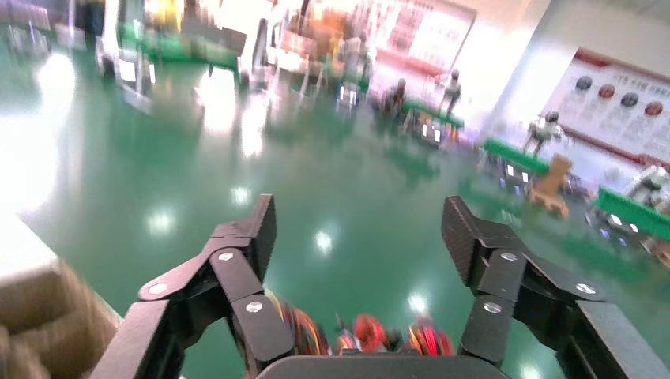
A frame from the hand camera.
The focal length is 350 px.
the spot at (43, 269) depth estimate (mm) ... 486
